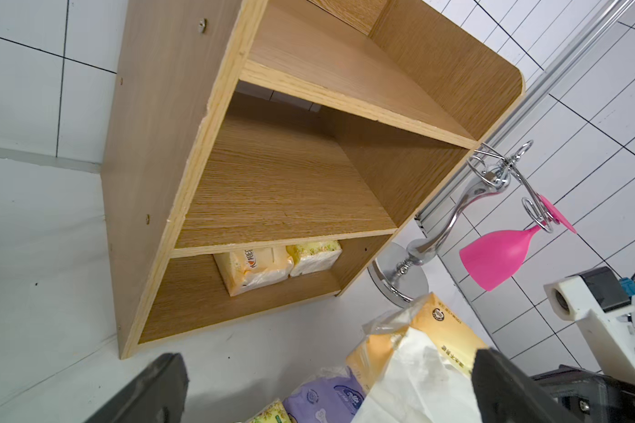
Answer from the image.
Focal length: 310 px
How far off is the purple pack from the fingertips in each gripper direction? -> Right 0.2 cm, then down 25.5 cm, then forward 13.3 cm
